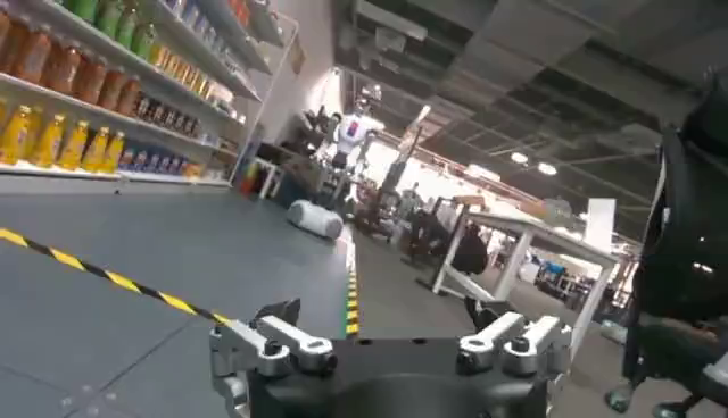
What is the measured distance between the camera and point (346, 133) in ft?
12.540

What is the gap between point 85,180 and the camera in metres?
1.845

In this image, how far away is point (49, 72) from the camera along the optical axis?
59.76 inches

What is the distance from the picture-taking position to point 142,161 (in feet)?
8.143

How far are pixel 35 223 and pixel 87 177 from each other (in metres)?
0.633

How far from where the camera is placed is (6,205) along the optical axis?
4.424 ft

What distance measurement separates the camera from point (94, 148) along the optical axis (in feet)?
6.105

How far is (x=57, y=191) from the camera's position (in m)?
1.695

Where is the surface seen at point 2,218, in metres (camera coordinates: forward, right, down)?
(1.225, -1.215, 0.014)

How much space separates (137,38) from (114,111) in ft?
1.310

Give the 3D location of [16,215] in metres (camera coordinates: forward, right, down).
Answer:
(1.296, -1.239, 0.003)

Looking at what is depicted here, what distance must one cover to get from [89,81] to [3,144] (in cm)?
45.8

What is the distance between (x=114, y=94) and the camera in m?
1.864

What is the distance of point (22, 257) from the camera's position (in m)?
1.049

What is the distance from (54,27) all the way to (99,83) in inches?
11.35

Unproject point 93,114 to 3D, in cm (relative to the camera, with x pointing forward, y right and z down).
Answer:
(183.5, -136.7, -50.3)
